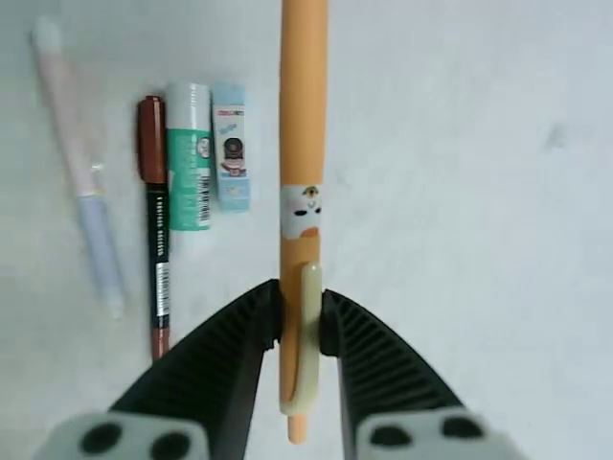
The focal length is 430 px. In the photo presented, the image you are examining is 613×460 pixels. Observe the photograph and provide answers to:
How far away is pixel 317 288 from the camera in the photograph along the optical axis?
0.408ft

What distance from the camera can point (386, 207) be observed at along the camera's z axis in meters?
0.247

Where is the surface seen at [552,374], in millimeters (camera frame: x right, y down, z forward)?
(160, 97, 292)

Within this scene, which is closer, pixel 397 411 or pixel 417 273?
pixel 397 411

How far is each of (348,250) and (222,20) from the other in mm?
135

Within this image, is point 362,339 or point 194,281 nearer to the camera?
point 362,339

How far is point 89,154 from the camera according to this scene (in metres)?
0.212

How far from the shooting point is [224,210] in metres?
0.230

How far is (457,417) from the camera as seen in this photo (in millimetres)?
77

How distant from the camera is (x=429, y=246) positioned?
0.841 ft

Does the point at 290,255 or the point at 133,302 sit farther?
the point at 133,302

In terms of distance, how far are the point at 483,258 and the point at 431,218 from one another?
1.73 inches

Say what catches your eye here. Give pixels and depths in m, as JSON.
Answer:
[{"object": "orange pen", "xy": [302, 145], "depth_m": 0.110}]

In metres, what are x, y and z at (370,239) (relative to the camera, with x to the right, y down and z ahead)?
(0.032, 0.005, 0.249)

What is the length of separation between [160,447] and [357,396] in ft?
0.126

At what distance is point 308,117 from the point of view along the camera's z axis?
10.7cm

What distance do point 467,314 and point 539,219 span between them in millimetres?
73

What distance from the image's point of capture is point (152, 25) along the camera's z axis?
8.11 inches
